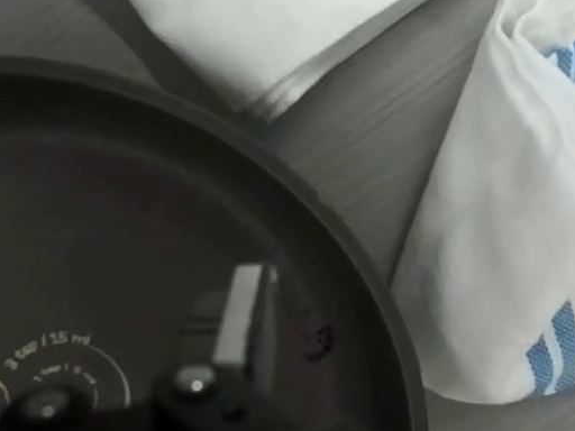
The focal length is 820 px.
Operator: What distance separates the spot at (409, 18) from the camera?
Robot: Roughly 32.9 centimetres.
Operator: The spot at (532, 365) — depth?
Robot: Roughly 33.8 centimetres.
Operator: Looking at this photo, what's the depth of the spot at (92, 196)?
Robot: Roughly 35.6 centimetres.
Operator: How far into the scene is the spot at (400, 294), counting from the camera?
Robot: Roughly 36.3 centimetres.
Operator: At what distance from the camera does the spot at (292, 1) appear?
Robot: Roughly 30.5 centimetres.
